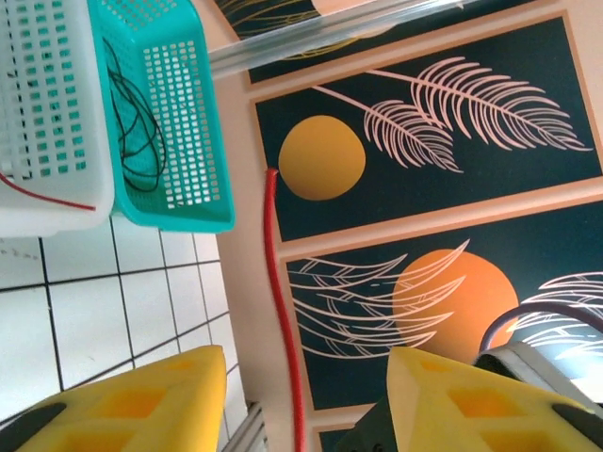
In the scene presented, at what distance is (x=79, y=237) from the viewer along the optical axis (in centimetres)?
39.3

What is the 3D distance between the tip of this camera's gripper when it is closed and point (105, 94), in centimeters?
30.9

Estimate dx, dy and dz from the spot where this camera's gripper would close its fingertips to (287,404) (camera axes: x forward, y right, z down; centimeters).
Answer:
(67.3, -2.6, 33.0)

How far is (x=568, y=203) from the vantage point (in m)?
0.674

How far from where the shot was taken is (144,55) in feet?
1.858

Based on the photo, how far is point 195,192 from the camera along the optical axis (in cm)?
55.2

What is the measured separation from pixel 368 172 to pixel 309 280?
0.251 meters

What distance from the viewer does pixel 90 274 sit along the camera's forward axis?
0.397 m

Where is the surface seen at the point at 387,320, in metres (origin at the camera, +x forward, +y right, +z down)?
(0.737, 0.174, 0.183)

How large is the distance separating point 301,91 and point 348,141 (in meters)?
0.148

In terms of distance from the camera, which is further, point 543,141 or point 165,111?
point 543,141

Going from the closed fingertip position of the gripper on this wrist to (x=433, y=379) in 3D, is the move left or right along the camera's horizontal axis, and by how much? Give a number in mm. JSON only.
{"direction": "right", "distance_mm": 25}

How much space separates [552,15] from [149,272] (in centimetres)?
83.5

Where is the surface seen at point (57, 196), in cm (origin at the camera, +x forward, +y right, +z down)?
(28.1, -18.4, -2.4)

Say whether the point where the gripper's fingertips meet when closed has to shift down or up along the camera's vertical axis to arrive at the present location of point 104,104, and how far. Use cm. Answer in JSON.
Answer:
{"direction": "up", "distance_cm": 13.7}

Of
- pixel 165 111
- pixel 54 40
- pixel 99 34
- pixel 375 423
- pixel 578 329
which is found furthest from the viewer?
pixel 578 329

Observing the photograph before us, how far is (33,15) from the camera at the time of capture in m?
0.299

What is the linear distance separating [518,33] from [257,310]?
746 mm

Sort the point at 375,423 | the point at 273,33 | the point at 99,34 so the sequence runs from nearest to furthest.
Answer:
1. the point at 375,423
2. the point at 99,34
3. the point at 273,33

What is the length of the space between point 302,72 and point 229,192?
380mm

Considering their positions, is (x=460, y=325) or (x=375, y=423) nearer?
(x=375, y=423)

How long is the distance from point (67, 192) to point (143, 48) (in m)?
0.382

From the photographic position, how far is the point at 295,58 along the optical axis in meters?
0.792

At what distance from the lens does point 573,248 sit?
26.40 inches

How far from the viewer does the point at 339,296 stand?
2.490ft

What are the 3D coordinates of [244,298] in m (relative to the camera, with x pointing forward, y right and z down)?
(0.792, -0.117, 0.148)

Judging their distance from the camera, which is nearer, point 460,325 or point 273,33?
point 460,325
